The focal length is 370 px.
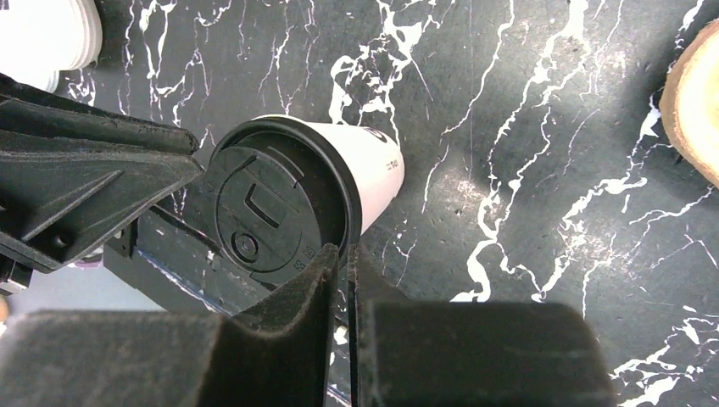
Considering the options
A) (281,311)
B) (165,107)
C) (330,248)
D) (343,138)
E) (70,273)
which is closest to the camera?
(281,311)

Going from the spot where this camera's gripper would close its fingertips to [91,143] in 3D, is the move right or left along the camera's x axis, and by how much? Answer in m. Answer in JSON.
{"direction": "left", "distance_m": 0.113}

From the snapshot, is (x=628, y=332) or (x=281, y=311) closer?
(x=281, y=311)

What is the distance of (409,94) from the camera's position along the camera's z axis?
25.8cm

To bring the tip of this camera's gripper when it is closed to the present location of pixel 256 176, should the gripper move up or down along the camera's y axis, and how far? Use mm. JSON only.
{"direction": "up", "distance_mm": 31}

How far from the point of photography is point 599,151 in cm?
21.9

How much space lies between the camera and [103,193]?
176mm

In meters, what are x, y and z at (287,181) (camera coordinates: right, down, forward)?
(-0.031, -0.011, 0.157)

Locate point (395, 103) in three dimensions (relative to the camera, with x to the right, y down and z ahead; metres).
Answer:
(0.025, -0.074, 0.264)

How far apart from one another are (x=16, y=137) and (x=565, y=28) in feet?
0.903

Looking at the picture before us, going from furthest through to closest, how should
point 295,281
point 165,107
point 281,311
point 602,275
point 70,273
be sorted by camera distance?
point 70,273 > point 165,107 > point 602,275 > point 295,281 > point 281,311

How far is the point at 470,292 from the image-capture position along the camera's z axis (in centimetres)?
27.8

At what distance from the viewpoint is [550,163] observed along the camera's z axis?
0.760 ft

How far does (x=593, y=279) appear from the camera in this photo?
23.8 cm

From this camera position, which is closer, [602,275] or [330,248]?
[330,248]

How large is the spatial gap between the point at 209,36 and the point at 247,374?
34.2 centimetres

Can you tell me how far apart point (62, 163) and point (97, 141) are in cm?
2.3

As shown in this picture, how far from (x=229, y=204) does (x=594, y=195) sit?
0.214m

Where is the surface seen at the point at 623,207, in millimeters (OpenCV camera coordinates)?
(160, 0, 221)

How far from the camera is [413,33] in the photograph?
0.807 ft

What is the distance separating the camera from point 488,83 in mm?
235

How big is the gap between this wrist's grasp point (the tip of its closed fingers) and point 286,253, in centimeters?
3.7

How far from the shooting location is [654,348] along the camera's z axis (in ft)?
0.766

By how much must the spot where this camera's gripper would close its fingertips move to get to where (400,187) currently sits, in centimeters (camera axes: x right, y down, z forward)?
(3.8, -3.2, 13.0)

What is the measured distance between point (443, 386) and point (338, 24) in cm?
28.0

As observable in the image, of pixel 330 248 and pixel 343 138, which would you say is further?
pixel 343 138

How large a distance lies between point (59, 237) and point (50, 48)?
30.7 centimetres
